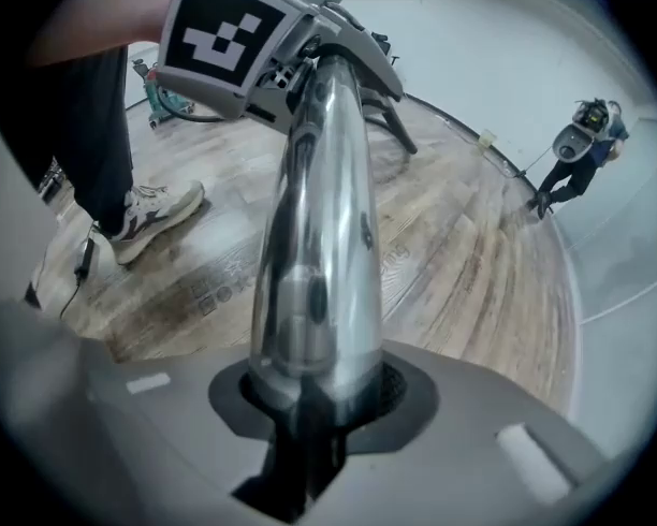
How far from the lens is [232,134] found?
51.2 cm

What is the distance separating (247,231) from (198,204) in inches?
6.27

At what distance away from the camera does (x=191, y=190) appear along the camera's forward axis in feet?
0.966

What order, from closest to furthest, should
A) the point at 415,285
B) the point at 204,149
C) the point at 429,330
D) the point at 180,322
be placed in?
the point at 180,322 < the point at 429,330 < the point at 415,285 < the point at 204,149

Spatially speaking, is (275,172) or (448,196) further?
(448,196)

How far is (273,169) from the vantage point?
43.0cm

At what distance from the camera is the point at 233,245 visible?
0.307 m

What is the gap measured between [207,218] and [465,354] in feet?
2.200

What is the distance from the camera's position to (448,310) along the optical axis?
32.0 centimetres

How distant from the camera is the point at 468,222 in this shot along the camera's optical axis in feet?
1.598

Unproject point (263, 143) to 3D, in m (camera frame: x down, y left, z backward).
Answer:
(-0.443, 0.241, -0.497)

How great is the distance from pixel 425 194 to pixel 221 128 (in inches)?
36.46

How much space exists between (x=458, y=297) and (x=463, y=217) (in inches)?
13.58

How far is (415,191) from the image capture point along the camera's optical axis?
49.6 centimetres

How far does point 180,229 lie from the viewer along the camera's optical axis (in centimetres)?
30.0

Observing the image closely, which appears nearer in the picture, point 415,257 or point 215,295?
point 215,295

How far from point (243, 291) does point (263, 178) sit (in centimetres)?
31.8

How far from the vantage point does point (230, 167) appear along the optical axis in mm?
412

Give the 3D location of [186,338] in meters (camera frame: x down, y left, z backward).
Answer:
(0.133, 0.244, -0.215)

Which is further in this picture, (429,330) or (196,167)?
(196,167)

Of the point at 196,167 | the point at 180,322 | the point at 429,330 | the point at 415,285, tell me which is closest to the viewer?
the point at 180,322

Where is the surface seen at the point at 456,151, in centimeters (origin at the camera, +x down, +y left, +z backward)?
(-82.2, -96.5, -88.4)

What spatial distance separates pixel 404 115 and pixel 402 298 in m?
1.673
